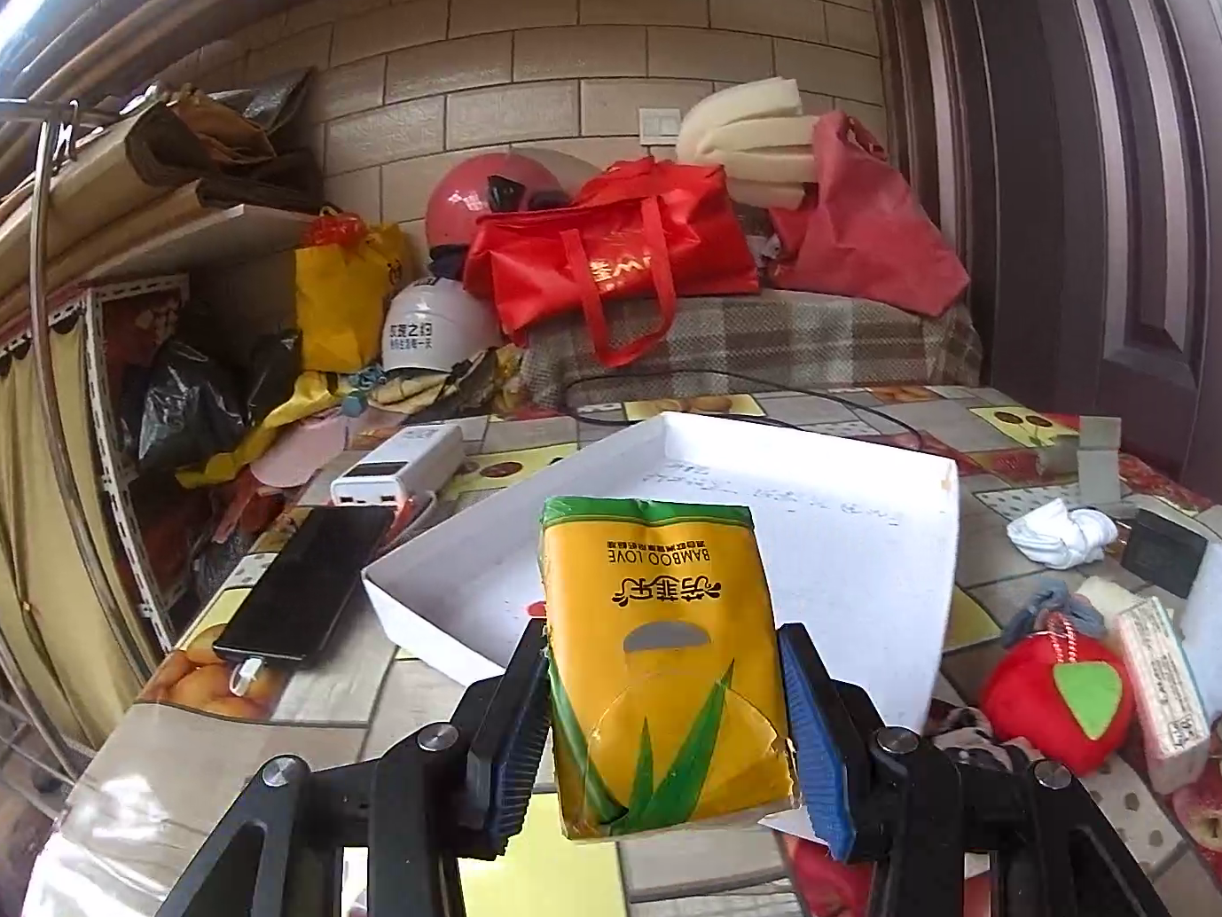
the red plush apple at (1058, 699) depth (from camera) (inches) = 6
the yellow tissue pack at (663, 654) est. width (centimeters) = 5
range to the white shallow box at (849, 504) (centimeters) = 39
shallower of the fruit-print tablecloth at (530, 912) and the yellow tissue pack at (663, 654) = yellow tissue pack
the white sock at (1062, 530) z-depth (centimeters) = 29
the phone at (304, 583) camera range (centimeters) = 27
